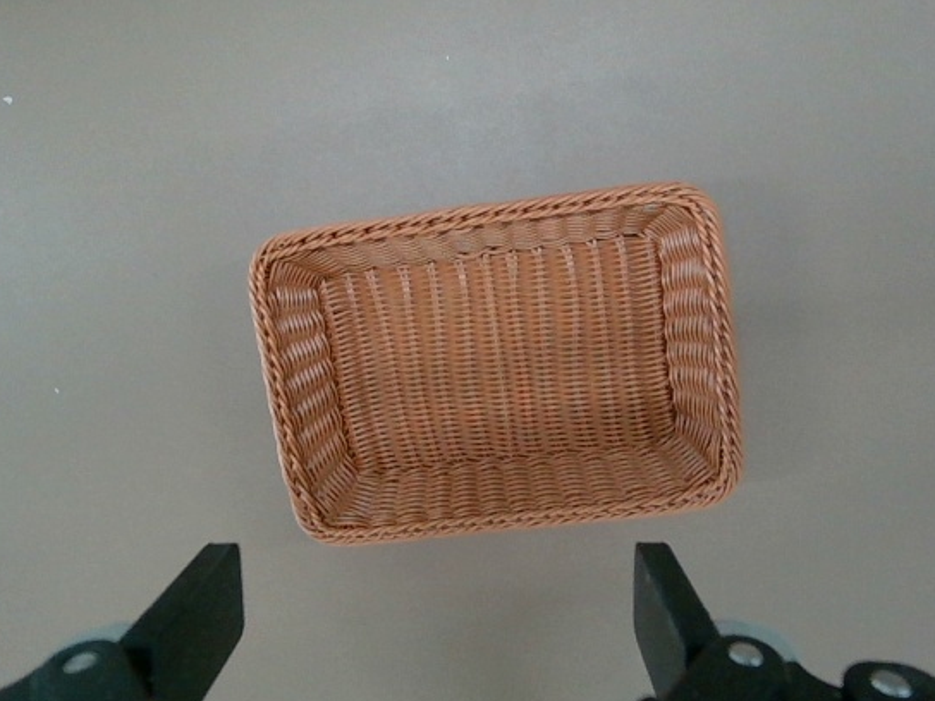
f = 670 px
Distance from the claw tips to the brown basket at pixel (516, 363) is estimated at 0.382 m.
